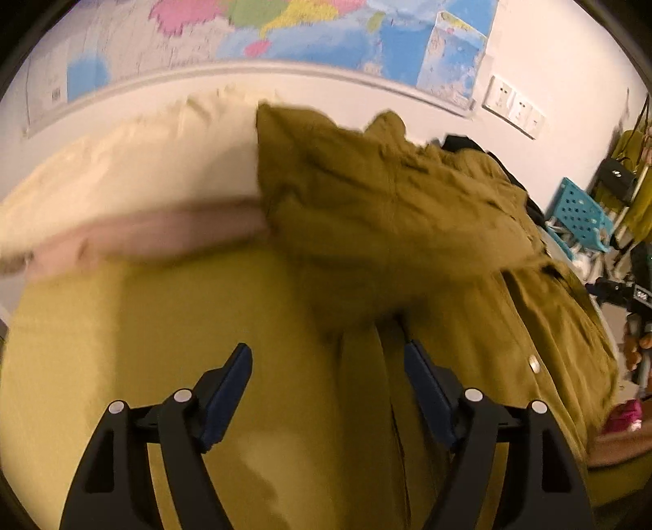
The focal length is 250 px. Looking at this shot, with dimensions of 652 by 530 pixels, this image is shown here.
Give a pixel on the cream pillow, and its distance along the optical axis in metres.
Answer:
[142,162], 0.161 metres

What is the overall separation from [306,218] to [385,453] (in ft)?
0.627

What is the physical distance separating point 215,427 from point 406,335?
162 millimetres

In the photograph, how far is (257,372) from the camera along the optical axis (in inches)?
6.46

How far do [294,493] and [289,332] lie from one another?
11.9 cm

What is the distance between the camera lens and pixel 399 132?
0.311 meters

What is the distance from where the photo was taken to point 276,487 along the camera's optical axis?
0.113 metres

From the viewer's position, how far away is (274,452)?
12.9 cm

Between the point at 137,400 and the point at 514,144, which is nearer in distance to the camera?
the point at 137,400

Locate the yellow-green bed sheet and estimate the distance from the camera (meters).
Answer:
[122,347], 0.148 meters

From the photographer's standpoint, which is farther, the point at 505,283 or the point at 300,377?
the point at 505,283

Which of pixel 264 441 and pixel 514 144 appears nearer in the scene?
pixel 264 441

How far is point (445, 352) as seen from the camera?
6.92 inches

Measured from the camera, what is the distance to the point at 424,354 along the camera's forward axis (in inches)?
3.71

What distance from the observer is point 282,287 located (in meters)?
0.215

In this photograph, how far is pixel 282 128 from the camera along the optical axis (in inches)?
8.37

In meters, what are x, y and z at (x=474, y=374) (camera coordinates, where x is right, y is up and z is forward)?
(0.118, -0.072, 0.160)

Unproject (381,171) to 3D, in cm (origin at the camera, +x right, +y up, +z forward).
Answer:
(6.1, 11.6, 24.1)

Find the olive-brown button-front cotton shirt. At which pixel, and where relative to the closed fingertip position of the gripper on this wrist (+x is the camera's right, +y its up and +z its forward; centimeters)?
[407, 228], offset (8.0, 8.5, 9.3)

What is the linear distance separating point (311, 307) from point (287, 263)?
5.5cm
